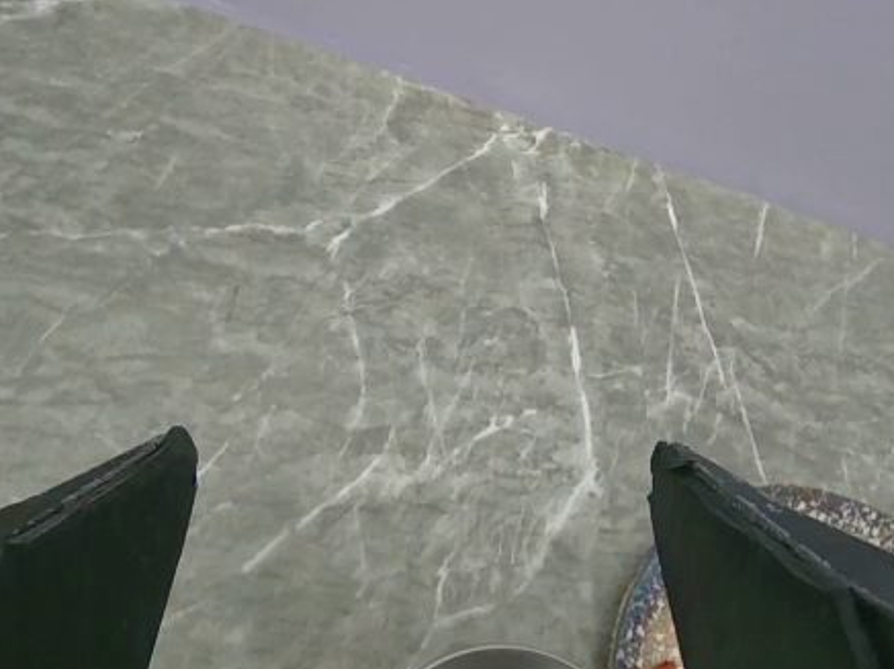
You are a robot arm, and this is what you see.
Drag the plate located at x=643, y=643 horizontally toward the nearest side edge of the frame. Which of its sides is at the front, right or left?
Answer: right
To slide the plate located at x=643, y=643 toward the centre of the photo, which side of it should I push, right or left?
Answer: right
